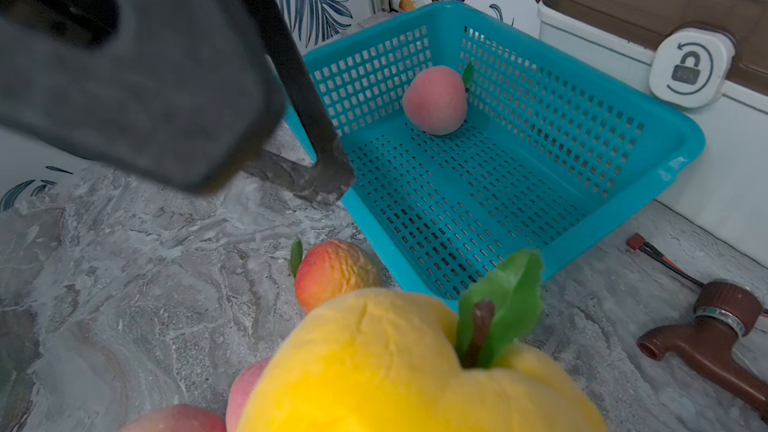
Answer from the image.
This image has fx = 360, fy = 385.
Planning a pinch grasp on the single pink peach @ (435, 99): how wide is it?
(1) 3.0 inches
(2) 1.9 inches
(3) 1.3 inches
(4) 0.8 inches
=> (1)
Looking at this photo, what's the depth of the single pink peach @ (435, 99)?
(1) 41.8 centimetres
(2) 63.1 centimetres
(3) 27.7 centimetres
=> (1)
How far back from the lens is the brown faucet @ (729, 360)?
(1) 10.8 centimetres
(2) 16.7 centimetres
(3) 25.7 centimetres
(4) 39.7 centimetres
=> (3)
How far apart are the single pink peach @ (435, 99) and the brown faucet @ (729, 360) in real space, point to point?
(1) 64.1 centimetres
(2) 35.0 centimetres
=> (2)
